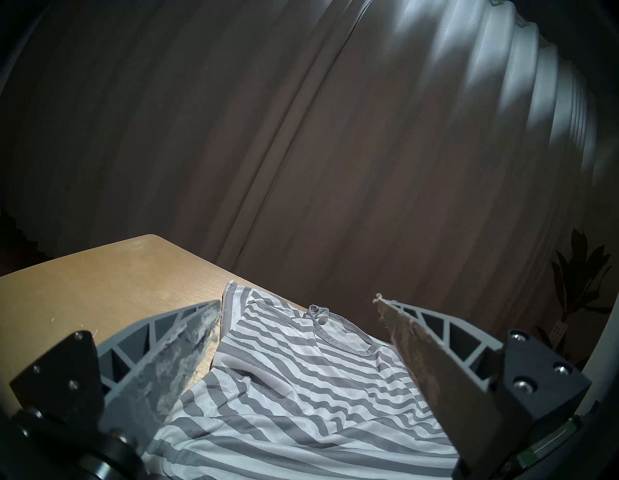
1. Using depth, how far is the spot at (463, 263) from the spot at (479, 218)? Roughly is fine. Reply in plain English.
The vector from the spot at (463, 263) to the spot at (479, 218) has a length of 243mm.
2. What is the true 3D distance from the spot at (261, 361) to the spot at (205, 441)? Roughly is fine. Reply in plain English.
The Euclidean distance from the spot at (261, 361) to the spot at (205, 441) measures 121mm.
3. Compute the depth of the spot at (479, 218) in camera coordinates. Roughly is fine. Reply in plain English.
The spot at (479, 218) appears at a camera distance of 1088mm.
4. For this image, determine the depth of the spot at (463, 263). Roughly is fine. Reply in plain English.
Looking through the camera, the spot at (463, 263) is about 1120mm away.
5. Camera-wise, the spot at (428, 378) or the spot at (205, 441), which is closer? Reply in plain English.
The spot at (428, 378) and the spot at (205, 441) differ in depth, and the closer of them is the spot at (428, 378).
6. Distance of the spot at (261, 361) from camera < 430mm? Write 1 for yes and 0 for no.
1
